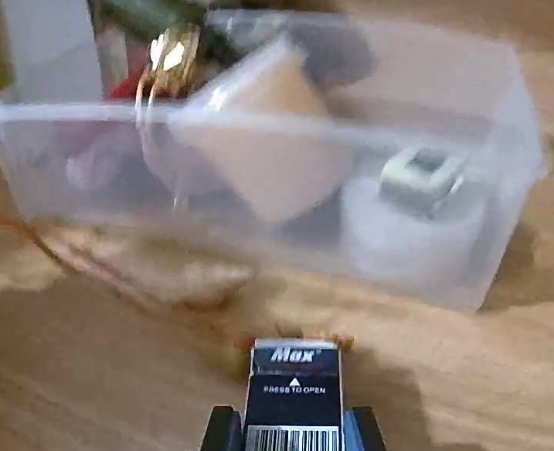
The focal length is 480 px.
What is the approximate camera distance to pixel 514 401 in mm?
152

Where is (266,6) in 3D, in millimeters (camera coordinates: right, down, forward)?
(-9, -185, 374)

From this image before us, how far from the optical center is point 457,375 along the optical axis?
163 mm

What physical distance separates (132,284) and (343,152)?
11.3cm

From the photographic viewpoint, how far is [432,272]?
0.18 metres

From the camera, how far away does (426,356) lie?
171 millimetres

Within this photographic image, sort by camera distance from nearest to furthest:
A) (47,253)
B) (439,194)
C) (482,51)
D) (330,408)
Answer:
(330,408), (439,194), (47,253), (482,51)

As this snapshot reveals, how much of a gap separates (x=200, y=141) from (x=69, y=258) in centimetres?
10.3

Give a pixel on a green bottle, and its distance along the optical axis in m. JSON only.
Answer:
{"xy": [141, 5], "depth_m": 0.243}

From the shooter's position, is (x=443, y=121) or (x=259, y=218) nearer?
(x=259, y=218)

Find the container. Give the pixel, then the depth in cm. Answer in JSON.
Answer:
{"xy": [497, 225], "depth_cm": 15.8}

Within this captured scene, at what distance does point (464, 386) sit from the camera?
0.16 m

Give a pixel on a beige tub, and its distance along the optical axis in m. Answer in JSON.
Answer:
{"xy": [273, 132], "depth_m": 0.167}

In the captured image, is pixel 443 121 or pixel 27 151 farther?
pixel 443 121

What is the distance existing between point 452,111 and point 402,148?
6.30 inches

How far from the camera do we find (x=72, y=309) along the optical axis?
7.90 inches

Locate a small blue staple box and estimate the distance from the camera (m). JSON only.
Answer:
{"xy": [293, 411], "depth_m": 0.118}

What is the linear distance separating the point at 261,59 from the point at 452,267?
11.2 cm

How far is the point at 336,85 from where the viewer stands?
1.020ft

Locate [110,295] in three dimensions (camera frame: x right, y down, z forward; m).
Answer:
(-0.076, 0.030, 0.207)

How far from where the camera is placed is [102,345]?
0.603 feet
